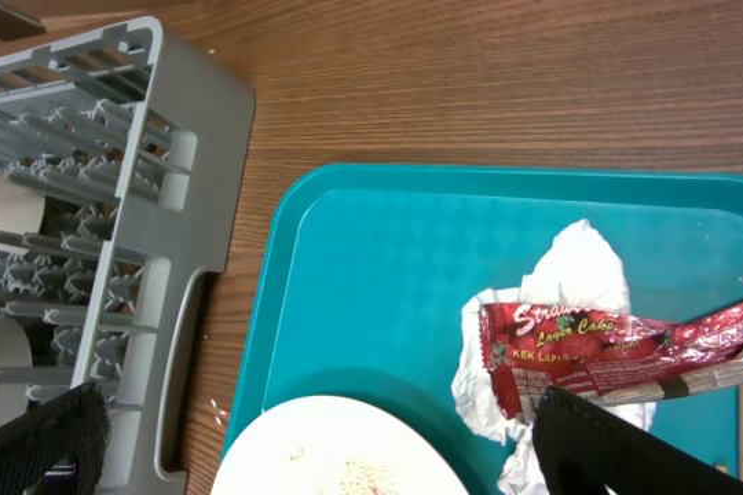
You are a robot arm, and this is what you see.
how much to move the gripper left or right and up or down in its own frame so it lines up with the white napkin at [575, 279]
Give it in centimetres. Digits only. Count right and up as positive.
13.0, -3.8
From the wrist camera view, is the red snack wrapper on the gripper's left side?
No
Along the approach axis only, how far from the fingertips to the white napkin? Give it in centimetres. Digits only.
12.7
